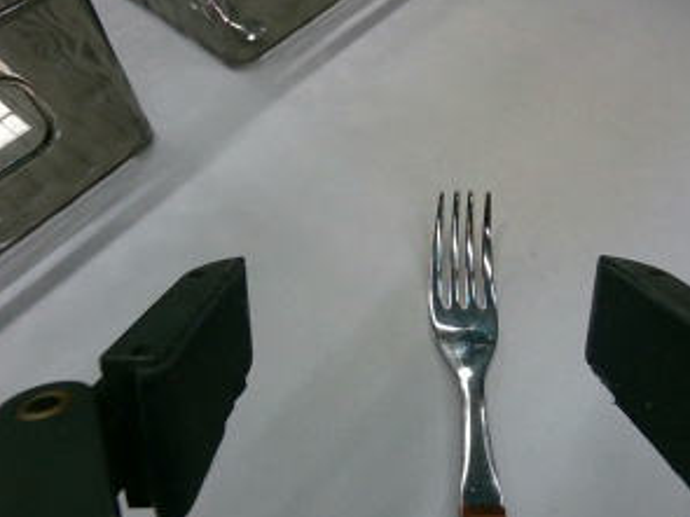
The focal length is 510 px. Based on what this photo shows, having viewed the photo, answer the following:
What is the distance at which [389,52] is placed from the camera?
0.248m

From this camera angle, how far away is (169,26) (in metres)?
0.258

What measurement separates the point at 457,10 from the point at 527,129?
86 millimetres

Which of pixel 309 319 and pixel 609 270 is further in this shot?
pixel 309 319

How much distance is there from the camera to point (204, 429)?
0.259 ft

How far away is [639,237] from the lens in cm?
19.6

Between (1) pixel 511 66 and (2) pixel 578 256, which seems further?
(1) pixel 511 66

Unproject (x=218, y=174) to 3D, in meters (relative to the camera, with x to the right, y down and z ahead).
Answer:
(-0.052, -0.035, 0.215)

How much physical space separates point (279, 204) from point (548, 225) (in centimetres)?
10.9

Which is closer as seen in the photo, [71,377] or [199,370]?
[199,370]

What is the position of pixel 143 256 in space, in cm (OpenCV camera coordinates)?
(-7.6, -0.1, 19.7)

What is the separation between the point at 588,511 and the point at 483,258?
0.299 ft

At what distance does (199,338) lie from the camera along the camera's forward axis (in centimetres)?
7.8

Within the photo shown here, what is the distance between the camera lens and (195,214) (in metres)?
0.206

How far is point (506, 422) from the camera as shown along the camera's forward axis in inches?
6.49

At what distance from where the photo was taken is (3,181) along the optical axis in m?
0.178

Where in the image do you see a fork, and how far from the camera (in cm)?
(464, 312), 18.2 cm

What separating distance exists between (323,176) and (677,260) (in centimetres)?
14.6
